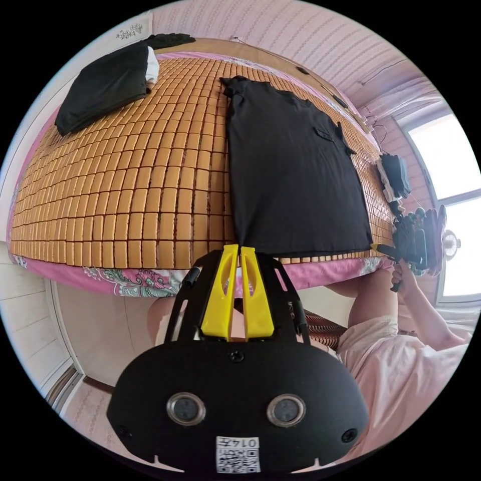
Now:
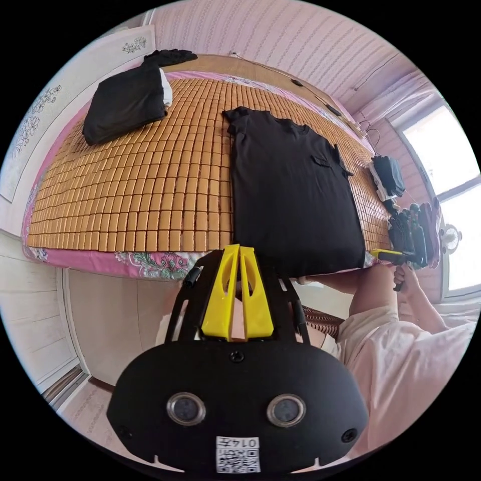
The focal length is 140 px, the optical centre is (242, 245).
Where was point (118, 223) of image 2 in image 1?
[83, 230]
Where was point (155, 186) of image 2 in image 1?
[125, 180]
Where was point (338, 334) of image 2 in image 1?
[338, 346]
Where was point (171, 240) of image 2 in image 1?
[144, 254]
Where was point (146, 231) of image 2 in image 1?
[113, 242]
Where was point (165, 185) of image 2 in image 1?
[138, 177]
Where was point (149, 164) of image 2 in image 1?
[121, 151]
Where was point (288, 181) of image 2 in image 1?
[297, 174]
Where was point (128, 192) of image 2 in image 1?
[94, 189]
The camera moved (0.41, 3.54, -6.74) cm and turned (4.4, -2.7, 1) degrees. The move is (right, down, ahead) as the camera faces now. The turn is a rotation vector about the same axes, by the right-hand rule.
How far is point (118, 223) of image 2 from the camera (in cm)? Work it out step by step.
Match in image 1: (83, 230)
Lens distortion: too large to triangulate
Depth by eye: about 21.1 cm
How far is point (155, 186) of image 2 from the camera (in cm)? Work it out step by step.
Match in image 1: (125, 180)
Lens distortion: too large to triangulate
Depth by eye: about 24.0 cm
